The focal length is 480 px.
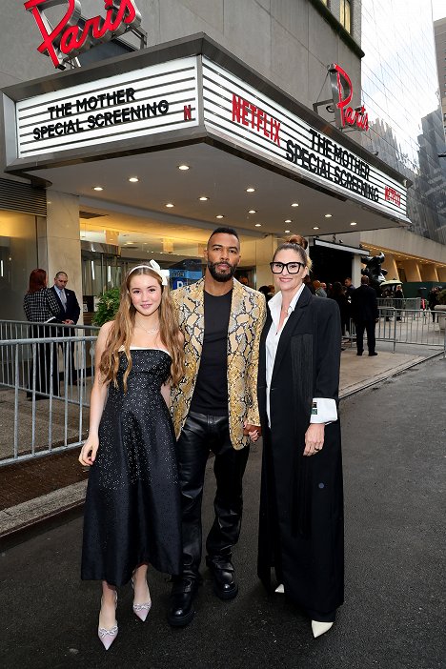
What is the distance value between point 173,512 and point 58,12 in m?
9.65

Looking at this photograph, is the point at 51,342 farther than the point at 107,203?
No

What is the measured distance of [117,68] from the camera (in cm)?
678

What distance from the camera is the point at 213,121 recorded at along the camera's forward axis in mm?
6762

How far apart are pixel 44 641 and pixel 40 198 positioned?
832cm

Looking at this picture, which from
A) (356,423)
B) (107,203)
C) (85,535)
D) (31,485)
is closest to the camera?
(85,535)

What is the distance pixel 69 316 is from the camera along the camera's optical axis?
8227mm

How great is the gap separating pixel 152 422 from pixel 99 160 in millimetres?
6178

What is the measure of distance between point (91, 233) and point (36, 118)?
5.08 metres

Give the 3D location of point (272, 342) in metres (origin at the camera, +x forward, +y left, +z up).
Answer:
(2.66, -0.27, -0.05)

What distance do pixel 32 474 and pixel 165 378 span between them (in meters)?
2.80

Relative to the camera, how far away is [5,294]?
945 centimetres

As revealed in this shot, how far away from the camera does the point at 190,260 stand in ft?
44.3

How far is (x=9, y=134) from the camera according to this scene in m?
8.00

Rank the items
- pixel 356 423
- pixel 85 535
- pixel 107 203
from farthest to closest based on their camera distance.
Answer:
pixel 107 203, pixel 356 423, pixel 85 535

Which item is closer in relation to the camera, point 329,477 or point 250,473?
point 329,477

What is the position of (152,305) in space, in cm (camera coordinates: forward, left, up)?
(260, 38, 16)

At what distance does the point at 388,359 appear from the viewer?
12.5 m

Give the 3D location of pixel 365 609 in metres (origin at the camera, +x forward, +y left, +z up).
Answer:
(2.71, -0.81, -1.56)

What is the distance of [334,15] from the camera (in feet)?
57.8

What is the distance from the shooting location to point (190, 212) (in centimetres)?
1254

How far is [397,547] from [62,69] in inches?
327

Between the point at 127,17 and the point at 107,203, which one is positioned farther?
the point at 107,203
